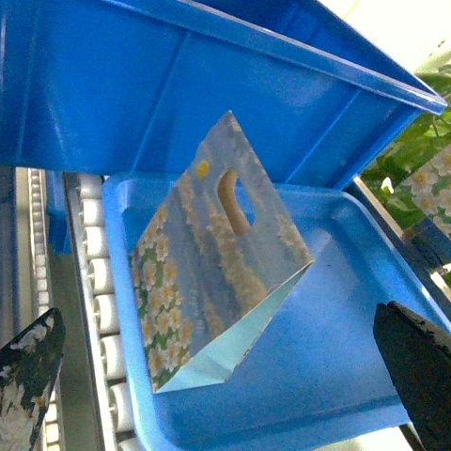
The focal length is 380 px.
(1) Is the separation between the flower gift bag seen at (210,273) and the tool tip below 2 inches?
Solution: no
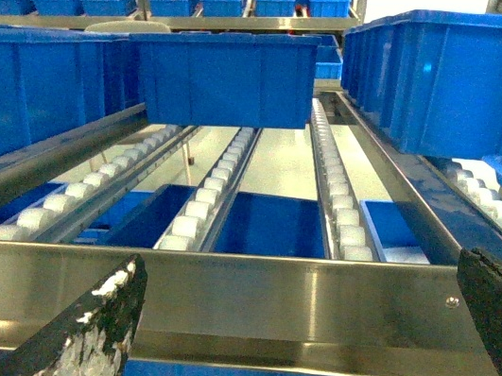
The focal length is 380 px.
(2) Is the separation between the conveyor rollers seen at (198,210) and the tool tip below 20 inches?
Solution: yes
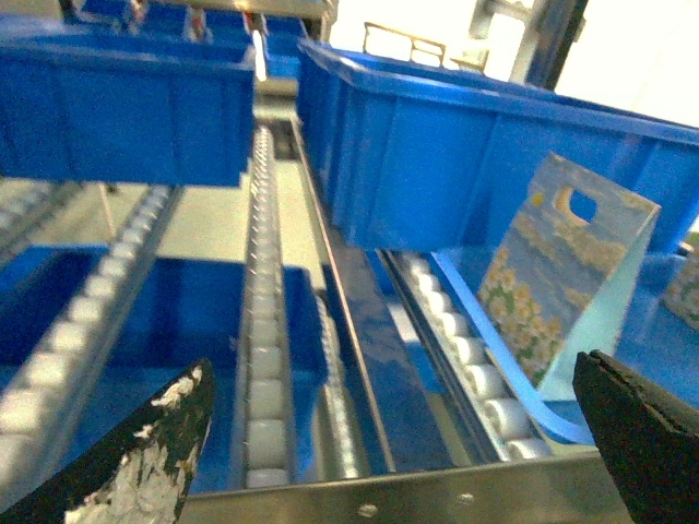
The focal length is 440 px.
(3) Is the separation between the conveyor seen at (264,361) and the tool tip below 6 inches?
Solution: no
